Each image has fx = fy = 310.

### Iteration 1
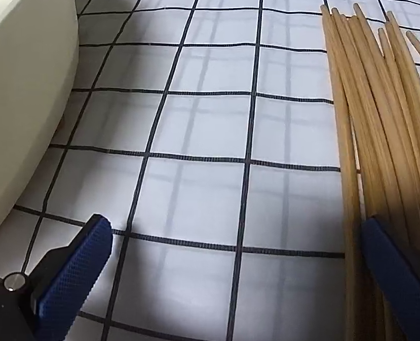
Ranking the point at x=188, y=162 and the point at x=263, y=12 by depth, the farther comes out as the point at x=263, y=12.

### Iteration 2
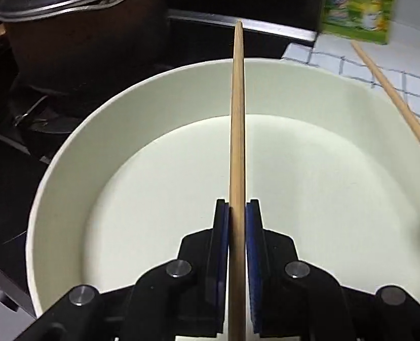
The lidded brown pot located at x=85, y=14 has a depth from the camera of 21.0 cm.
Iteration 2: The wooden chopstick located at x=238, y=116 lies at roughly 15.6 cm from the camera.

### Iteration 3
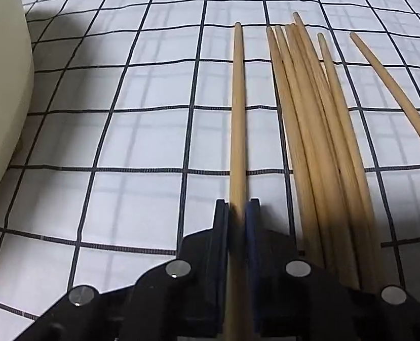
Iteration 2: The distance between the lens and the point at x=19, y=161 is 30.3 cm.

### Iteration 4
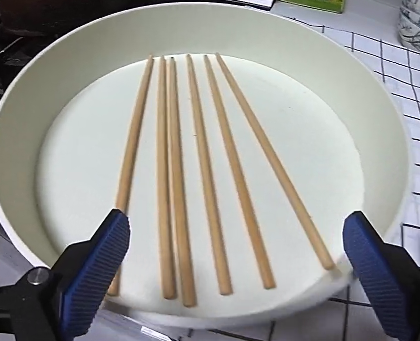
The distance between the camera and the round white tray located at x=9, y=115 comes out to 18.4 cm.
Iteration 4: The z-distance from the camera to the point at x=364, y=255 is 9.3 cm.
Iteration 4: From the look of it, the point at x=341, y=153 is 23.9 cm from the camera.
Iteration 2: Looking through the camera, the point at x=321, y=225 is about 21.8 cm away.
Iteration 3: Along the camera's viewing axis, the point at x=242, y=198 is 13.4 cm out.
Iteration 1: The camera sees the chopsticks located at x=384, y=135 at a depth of 13.3 cm.
